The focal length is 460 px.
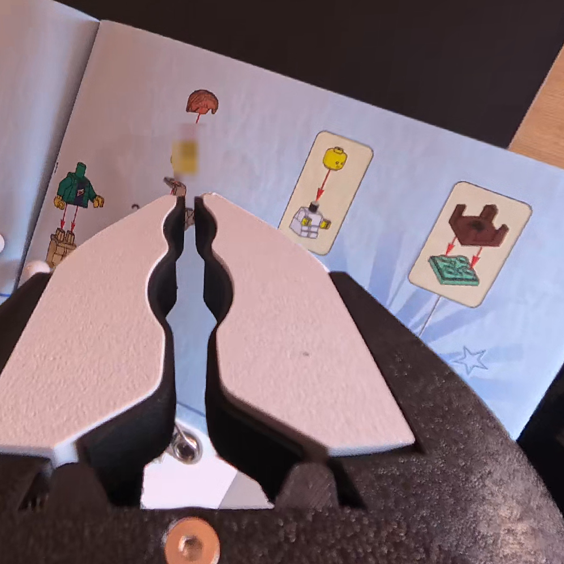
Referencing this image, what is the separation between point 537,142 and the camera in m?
0.147

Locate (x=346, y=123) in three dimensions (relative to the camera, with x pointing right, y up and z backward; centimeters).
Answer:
(1.8, 5.1, -14.5)

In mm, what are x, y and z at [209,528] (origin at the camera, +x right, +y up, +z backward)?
(-9, -27, -55)

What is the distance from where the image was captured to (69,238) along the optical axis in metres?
0.168

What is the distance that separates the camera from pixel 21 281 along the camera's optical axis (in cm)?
17.9

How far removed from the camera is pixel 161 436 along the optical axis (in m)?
0.078

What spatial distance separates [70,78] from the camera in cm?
15.7

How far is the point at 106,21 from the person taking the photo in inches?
5.78

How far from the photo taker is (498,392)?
0.166 metres

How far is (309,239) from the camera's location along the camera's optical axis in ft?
0.508

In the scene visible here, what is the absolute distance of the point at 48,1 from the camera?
144 millimetres
